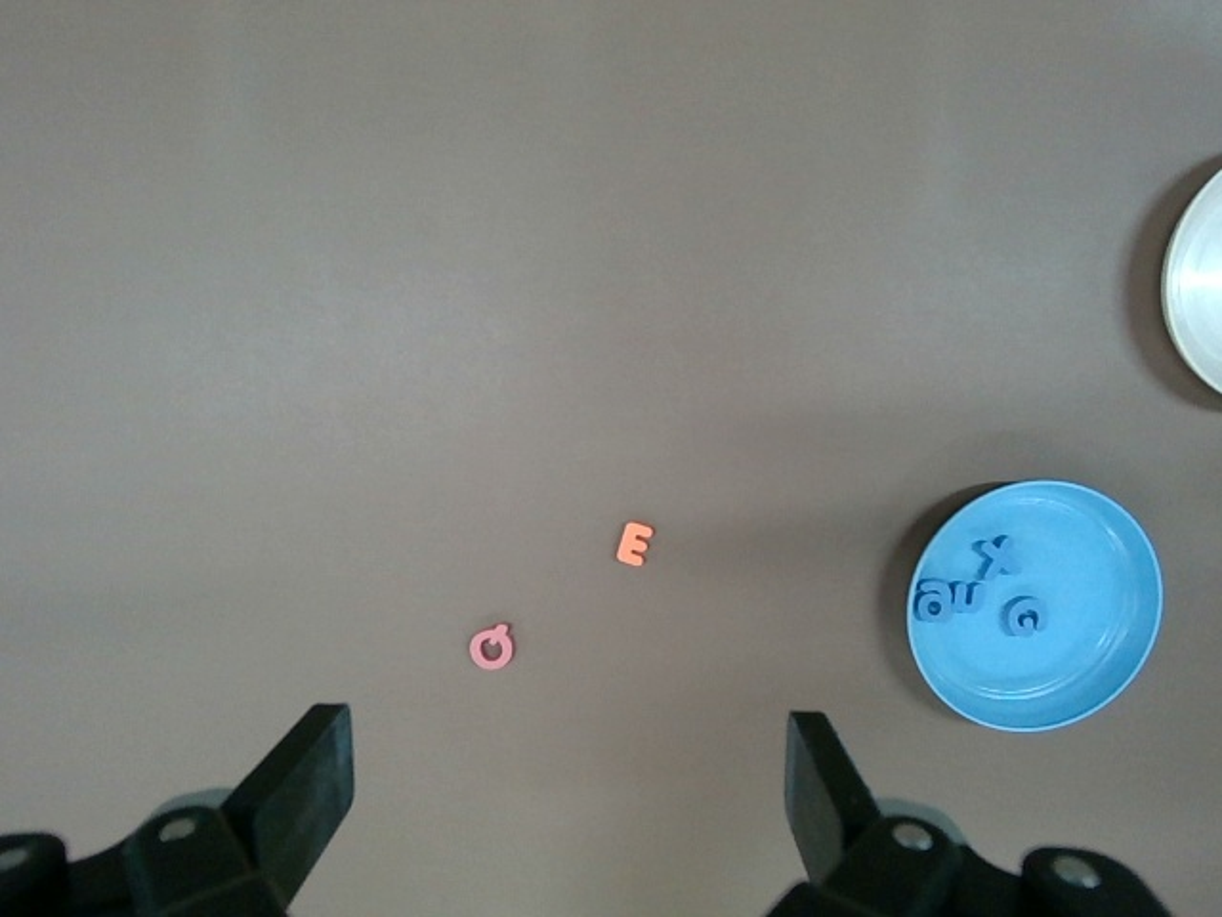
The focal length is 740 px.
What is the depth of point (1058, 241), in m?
0.555
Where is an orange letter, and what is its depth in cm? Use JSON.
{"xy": [634, 543], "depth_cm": 56.9}
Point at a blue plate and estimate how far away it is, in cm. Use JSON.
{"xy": [1037, 587], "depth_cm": 57.9}
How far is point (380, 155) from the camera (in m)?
0.539
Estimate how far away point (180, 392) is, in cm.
55.7
